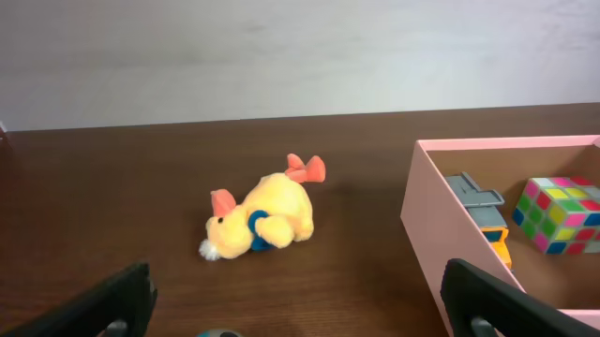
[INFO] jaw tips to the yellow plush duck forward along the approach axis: 17.1 centimeters.
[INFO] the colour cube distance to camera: 29.2 centimeters.
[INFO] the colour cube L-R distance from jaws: 24.8 centimeters right.
